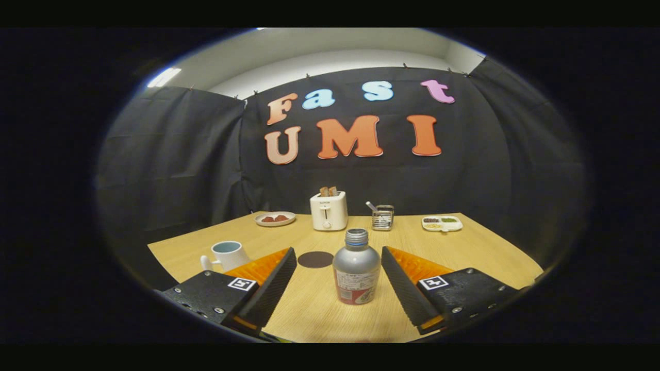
### What distance separates pixel (272, 168) from the camera?
1146 mm

### please estimate depth for pixel (293, 113)
1039 mm

### What's the camera depth reading for pixel (219, 107)?
923 mm

### Checking: how far is pixel (379, 312) from my camera right now?
228 mm

### how far pixel (293, 113) from pixel (361, 312)
1251 mm

### Is pixel (361, 312) further away from the camera than pixel (265, 139)? Reply YES or NO.
NO

### please estimate depth for pixel (437, 140)
805 mm

